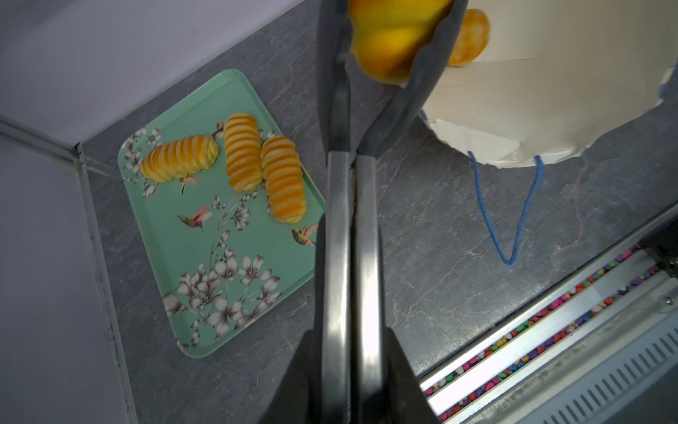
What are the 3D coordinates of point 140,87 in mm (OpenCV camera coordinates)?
(-465, -259, 545)

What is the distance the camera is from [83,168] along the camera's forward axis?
534 mm

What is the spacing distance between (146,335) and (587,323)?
666 millimetres

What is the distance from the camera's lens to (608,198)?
1.141 feet

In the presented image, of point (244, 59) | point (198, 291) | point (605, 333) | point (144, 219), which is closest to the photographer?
point (605, 333)

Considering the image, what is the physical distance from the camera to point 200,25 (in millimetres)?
516

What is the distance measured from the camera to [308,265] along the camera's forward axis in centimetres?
38.5

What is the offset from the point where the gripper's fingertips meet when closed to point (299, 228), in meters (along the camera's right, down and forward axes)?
(-0.072, -0.020, 0.309)

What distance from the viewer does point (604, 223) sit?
0.340 metres

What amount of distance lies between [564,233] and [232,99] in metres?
0.626

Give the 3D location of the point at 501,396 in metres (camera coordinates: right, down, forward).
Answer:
(0.205, 0.228, 0.308)

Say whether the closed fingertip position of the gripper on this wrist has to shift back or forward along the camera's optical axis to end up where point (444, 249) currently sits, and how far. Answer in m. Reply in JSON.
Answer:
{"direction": "forward", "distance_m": 0.269}

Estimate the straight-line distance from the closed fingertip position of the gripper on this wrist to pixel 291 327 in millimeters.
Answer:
310

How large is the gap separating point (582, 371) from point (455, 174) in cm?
28.8

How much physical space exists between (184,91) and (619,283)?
836mm

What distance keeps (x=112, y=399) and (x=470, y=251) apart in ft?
2.026

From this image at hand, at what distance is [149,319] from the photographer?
409 mm

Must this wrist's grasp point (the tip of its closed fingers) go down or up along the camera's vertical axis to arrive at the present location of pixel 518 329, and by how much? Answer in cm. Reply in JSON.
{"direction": "down", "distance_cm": 10.6}

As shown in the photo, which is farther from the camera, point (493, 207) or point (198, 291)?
point (198, 291)

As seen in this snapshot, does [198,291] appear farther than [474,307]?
Yes

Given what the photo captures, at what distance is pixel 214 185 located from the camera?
45.1 centimetres

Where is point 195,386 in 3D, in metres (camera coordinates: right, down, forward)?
(-0.230, 0.257, 0.368)

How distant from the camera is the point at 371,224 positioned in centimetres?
7.3

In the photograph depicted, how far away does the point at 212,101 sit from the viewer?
1.665 feet

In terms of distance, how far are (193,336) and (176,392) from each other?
7.8cm

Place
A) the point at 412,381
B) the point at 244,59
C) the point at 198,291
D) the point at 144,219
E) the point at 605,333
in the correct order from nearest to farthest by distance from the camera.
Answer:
the point at 412,381 → the point at 605,333 → the point at 198,291 → the point at 144,219 → the point at 244,59
